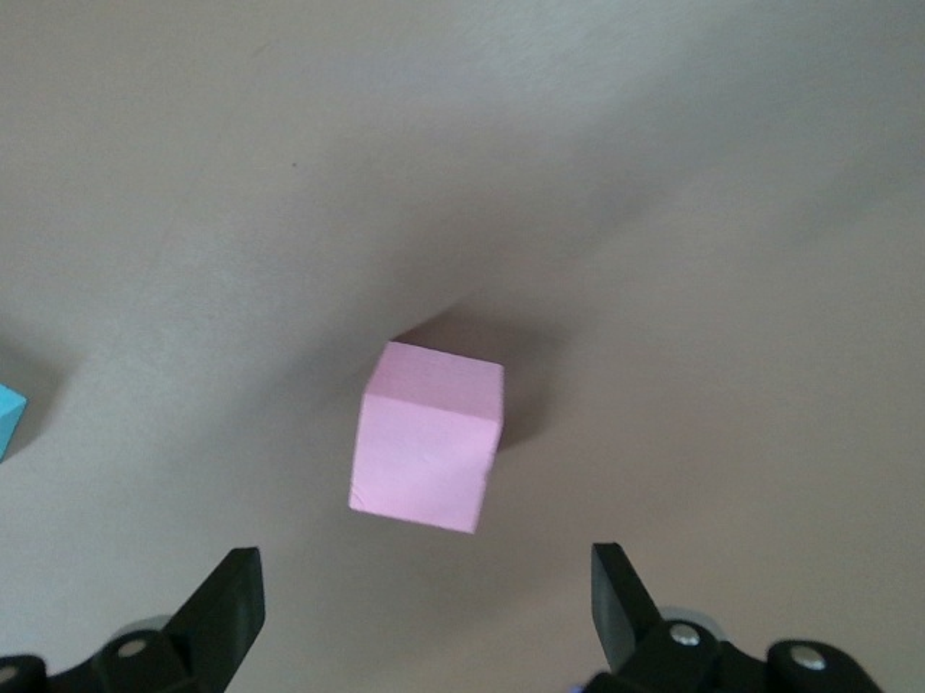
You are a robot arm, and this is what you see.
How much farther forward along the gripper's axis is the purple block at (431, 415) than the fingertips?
Around 6.7 cm to go.
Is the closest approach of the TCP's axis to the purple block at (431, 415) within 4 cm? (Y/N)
Y
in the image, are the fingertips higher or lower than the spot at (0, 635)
In the image, the fingertips appear higher than the spot at (0, 635).
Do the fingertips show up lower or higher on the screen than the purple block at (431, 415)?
The fingertips are lower in the picture.
